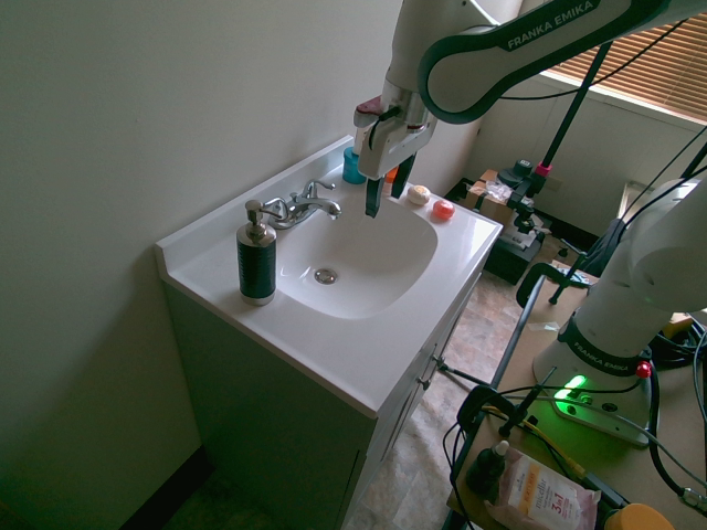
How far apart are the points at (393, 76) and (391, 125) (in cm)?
6.6
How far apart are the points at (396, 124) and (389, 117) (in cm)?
2.2
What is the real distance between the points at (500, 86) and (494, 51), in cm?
3.8
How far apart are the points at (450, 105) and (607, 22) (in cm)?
16.8
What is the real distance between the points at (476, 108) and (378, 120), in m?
0.151
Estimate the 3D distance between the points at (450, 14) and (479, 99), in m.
0.142
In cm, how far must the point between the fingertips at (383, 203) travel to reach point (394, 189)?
4.2
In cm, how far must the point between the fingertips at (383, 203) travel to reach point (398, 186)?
4.6
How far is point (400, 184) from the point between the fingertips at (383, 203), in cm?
4.8
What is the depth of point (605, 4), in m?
0.426
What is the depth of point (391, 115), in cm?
63.4
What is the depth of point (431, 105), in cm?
53.2
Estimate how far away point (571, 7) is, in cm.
43.5
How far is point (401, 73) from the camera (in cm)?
61.5
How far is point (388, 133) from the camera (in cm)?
62.7
